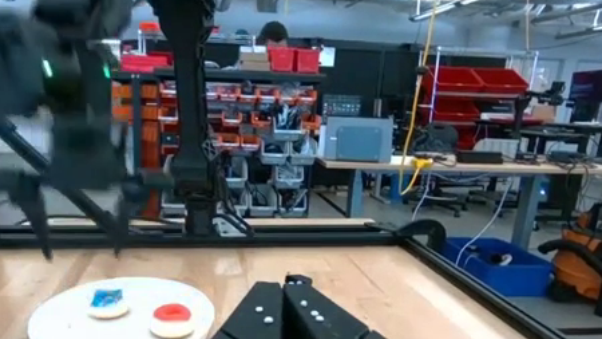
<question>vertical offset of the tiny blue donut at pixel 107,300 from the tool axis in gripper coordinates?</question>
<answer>0.209 m down.</answer>
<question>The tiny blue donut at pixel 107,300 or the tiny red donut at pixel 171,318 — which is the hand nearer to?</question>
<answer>The tiny red donut.</answer>
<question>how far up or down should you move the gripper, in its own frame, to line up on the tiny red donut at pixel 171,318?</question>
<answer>0.205 m down.</answer>
